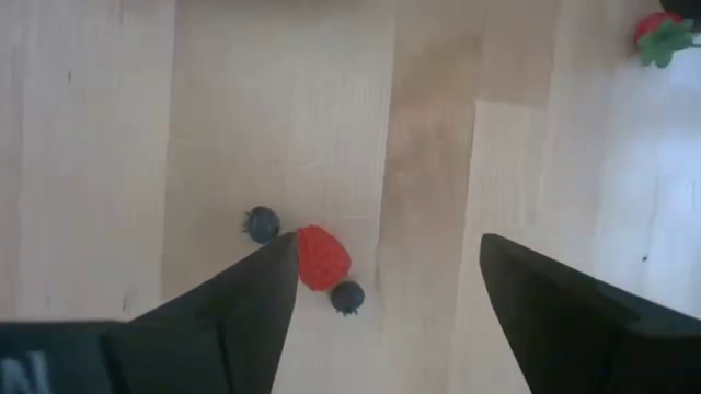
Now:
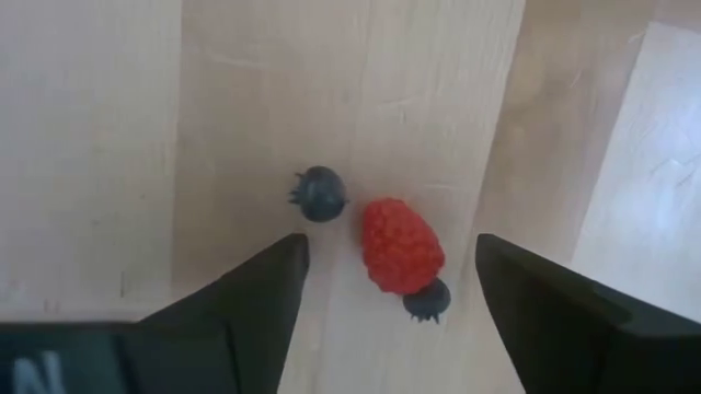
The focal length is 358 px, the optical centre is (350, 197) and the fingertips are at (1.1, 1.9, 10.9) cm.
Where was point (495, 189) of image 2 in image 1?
[390, 216]
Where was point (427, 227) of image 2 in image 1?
[340, 244]
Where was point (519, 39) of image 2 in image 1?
[391, 114]
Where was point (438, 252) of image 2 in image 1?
[349, 262]
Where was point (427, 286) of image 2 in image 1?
[341, 286]
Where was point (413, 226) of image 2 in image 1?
[330, 244]
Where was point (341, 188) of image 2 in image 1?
[276, 220]
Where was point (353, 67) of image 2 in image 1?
[280, 142]
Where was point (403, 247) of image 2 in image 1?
[321, 257]
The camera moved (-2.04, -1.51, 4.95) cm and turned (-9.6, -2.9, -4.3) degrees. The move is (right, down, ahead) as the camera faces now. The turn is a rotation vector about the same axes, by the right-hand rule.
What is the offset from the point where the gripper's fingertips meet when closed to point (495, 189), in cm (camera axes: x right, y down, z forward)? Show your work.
In image 1: (390, 216)
Lens distortion: small
Without the rotation = (390, 216) rotated by (9.6, 2.9, 4.3) degrees = (409, 159)
Parallax in x = 409 - 495 = -86 px
Pixels from centre = 409 - 350 = 59 px
Depth = (focal length × move right - pixels from centre × move ahead) / parallax = (358 × (-2.04) - 59 × 4.95) / (-86) = (-730.32 - 292.05) / (-86) = -1022.37 / (-86) = 11.9 cm
Right of the camera = (x - centre x) × depth / focal length = (495 - 350) × 11.9 / 358 = 4.8 cm
Down from the camera = (y - centre y) × depth / focal length = (189 - 197) × 11.9 / 358 = -0.3 cm
From the fingertips = (right, down, depth) - fingertips = (4.8, -0.3, 11.9) - (1.1, 1.9, 10.9) = (3.7, -2.2, 1.0) cm
Would the fingertips close on that exact spot? no
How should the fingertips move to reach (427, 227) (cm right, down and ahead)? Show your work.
In image 1: (340, 244)
Lens distortion: small
Without the rotation = (340, 244) rotated by (9.6, 2.9, 4.3) degrees = (357, 184)
Parallax in x = 357 - 427 = -70 px
Pixels from centre = 357 - 350 = 7 px
Depth = (focal length × move right - pixels from centre × move ahead) / parallax = (358 × (-2.04) - 7 × 4.95) / (-70) = (-730.32 - 34.65) / (-70) = -764.97 / (-70) = 10.9 cm
Right of the camera = (x - centre x) × depth / focal length = (427 - 350) × 10.9 / 358 = 2.3 cm
Down from the camera = (y - centre y) × depth / focal length = (227 - 197) × 10.9 / 358 = 0.9 cm
From the fingertips = (right, down, depth) - fingertips = (2.3, 0.9, 10.9) - (1.1, 1.9, 10.9) = (1.2, -1.0, 0.0) cm
Would the fingertips close on that exact spot? yes
